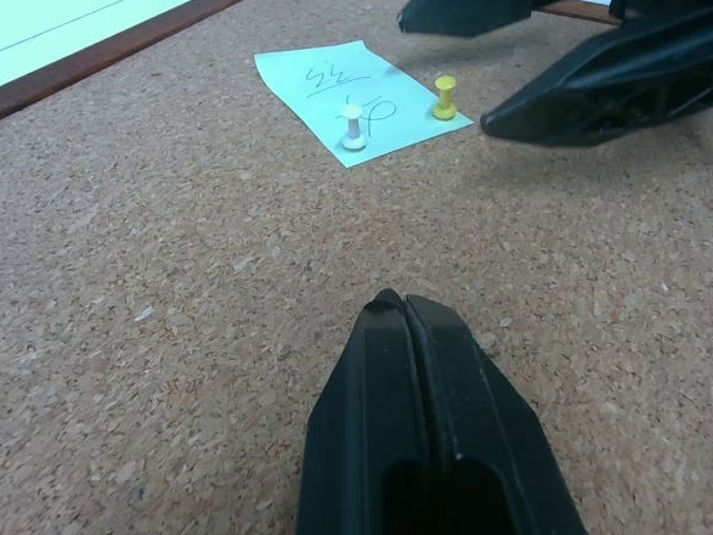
[request] Find out if the spot at pixel column 407, row 57 is farther than 0.41 meters from the camera
A. Yes B. No
[reply] B.
[request] Find out if the spot at pixel column 203, row 307 is farther than 0.2 meters from the camera
A. Yes B. No
[reply] B.
[request] Find out if the spot at pixel column 682, row 320 is farther than 0.064 meters from the camera
A. No B. Yes
[reply] B.
[request] Find out if the spot at pixel column 587, row 334 is farther than 0.08 meters from the camera
A. Yes B. No
[reply] A.
[request] Find out if the spot at pixel column 270, row 54 is farther than 0.4 meters from the camera
A. No B. Yes
[reply] A.
[request] Find out if the spot at pixel column 502, row 401 is farther than 0.03 meters from the camera
A. Yes B. No
[reply] A.
